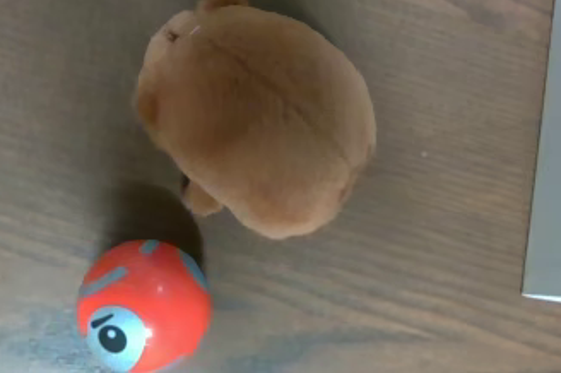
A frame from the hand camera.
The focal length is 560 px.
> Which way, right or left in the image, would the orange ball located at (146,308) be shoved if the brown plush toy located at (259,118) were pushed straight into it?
Left
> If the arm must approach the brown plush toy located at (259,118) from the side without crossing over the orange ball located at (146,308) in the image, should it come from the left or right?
Right
